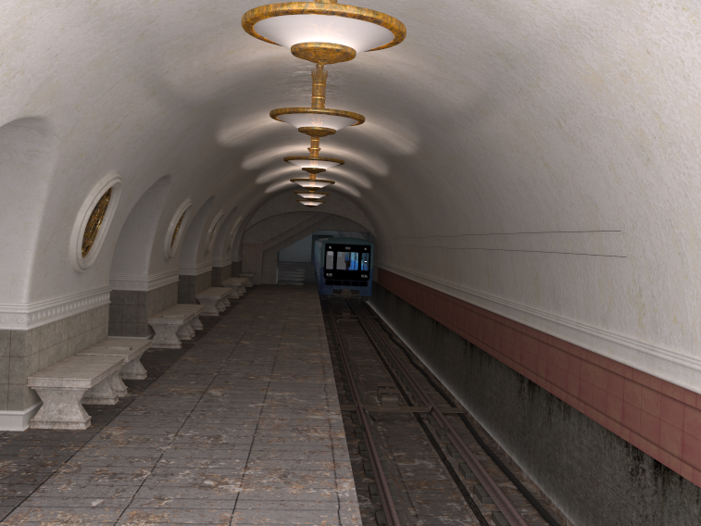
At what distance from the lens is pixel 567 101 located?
6.68 metres

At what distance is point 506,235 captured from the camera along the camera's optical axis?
11358 millimetres

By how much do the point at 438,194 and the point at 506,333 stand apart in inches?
156

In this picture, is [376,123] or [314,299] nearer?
[376,123]

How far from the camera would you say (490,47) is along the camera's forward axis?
6.88 m

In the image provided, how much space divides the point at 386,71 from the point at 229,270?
20.1 m

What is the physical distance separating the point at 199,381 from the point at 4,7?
278 inches

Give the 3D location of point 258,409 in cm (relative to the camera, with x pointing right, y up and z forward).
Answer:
(-104, -168, 948)

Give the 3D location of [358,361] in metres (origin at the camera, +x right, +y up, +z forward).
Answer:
(0.22, -2.56, 21.38)

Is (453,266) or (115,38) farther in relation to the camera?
(453,266)

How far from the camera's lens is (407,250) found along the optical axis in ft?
76.5

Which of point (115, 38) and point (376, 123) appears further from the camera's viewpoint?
point (376, 123)

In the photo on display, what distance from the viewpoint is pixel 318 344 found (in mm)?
15616

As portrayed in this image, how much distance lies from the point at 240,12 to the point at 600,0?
3.34 metres

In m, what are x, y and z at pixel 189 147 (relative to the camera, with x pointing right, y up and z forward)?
(-2.37, 1.70, 12.23)

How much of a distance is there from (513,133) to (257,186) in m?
16.5

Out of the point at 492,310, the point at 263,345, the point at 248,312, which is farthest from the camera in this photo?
the point at 248,312

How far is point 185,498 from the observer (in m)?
6.22

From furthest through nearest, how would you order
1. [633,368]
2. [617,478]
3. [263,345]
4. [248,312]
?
[248,312] → [263,345] → [617,478] → [633,368]

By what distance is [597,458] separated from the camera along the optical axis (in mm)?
8246

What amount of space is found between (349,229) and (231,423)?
2677 cm

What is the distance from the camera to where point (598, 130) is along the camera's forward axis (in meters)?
6.53

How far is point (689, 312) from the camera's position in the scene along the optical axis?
6077mm
